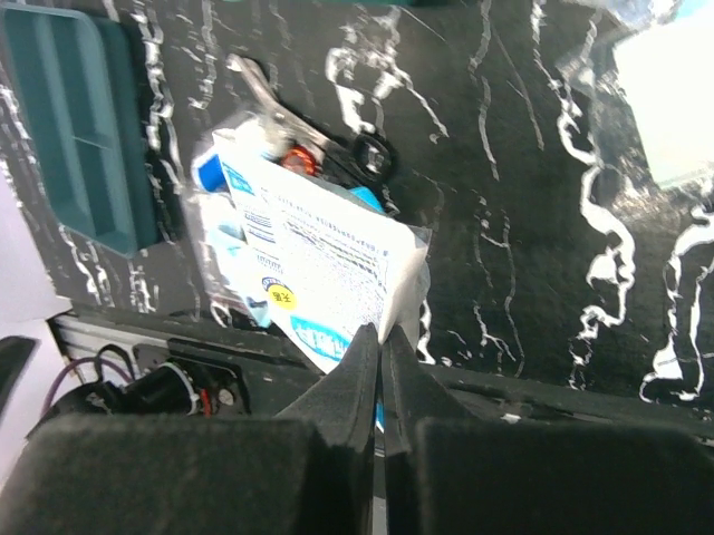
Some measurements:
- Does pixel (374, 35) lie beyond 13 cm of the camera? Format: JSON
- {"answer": true}
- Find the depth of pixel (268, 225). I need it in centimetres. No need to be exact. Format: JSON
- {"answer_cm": 17}
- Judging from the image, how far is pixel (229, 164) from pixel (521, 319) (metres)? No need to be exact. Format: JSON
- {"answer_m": 0.20}
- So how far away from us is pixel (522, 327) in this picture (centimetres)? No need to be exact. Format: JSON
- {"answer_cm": 29}
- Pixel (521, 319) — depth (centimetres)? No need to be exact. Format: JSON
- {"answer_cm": 29}
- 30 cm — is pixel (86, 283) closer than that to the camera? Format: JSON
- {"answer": false}
